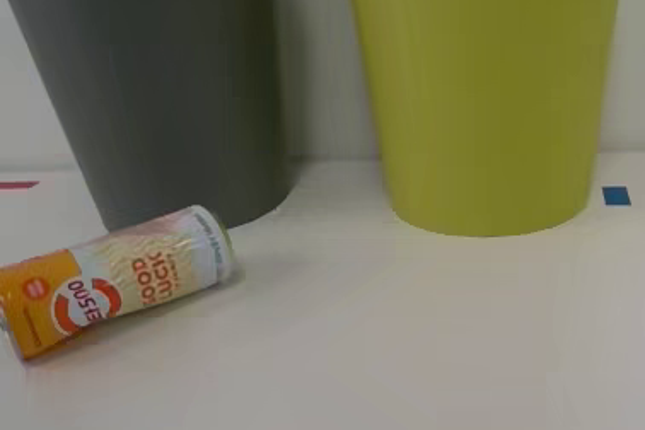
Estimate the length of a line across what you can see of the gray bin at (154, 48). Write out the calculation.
Real size ≈ 16.6 cm
Edges: (41, 77), (279, 55)
Size in pixels = √((279 - 41)² + (77 - 55)²) = 239 px
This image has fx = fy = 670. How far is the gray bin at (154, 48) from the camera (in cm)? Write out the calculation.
Depth = focal length · real size / size in pixels = 670 · 16.6 / 239 = 46.5 cm
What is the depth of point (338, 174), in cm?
60.5
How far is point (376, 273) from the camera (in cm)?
43.5
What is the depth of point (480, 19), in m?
0.393
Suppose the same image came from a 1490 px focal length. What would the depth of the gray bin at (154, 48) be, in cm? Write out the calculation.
Depth = focal length · real size / size in pixels = 1490 · 16.6 / 239 = 103.5 cm
